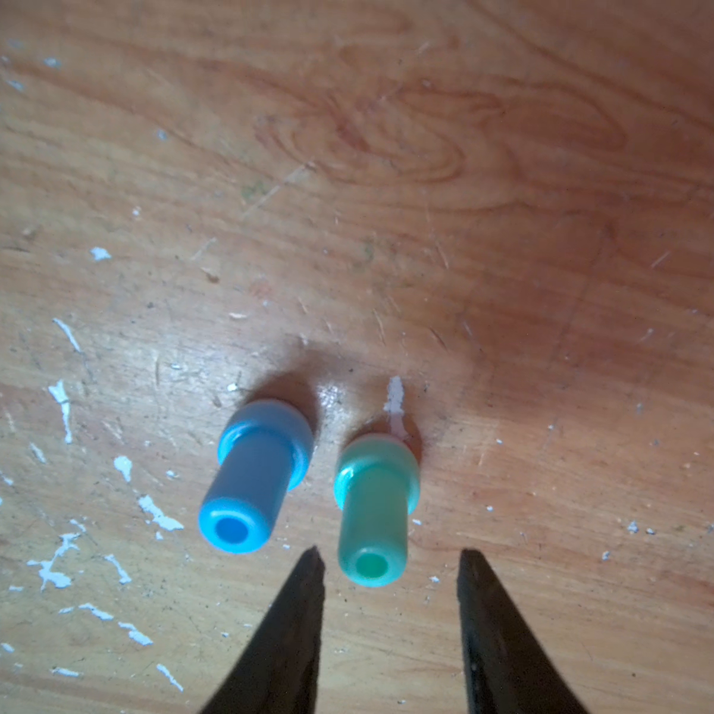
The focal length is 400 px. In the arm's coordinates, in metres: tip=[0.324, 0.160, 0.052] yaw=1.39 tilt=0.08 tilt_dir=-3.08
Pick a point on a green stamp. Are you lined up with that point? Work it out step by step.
Green stamp: pixel (376, 512)
Spot straight below the gripper: (395, 564)
Error right in the image ≈ -0.005 m
Error up in the image ≈ 0.008 m
Image right, in the arm's axes = (cos(yaw), sin(yaw)) = (cos(1.39), sin(1.39)) = (0.180, 0.984)
Image up, in the arm's axes = (-sin(yaw), cos(yaw)) = (-0.984, 0.180)
Move = error right · image right + error up · image up = -0.005 · (0.180, 0.984) + 0.008 · (-0.984, 0.180) = (-0.009, -0.003) m
New position = tip + move = (0.324, 0.160) + (-0.009, -0.003) = (0.315, 0.157) m
Length of the move = √((-0.009)² + (-0.003)²) = 0.009 m
Lined up (within 0.02 m)? 0.009 < 0.02, so yes
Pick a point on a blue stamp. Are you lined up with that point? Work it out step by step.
Blue stamp: pixel (259, 482)
Spot straight below the gripper: (395, 564)
Error right in the image ≈ -0.032 m
Error up in the image ≈ 0.019 m
Image right, in the arm's axes = (cos(yaw), sin(yaw)) = (cos(1.39), sin(1.39)) = (0.180, 0.984)
Image up, in the arm's axes = (-sin(yaw), cos(yaw)) = (-0.984, 0.180)
Move = error right · image right + error up · image up = -0.032 · (0.180, 0.984) + 0.019 · (-0.984, 0.180) = (-0.024, -0.028) m
New position = tip + move = (0.324, 0.160) + (-0.024, -0.028) = (0.300, 0.132) m
Length of the move = √((-0.024)² + (-0.028)²) = 0.037 m
Lined up (within 0.02 m)? 0.037 ≥ 0.02, so no
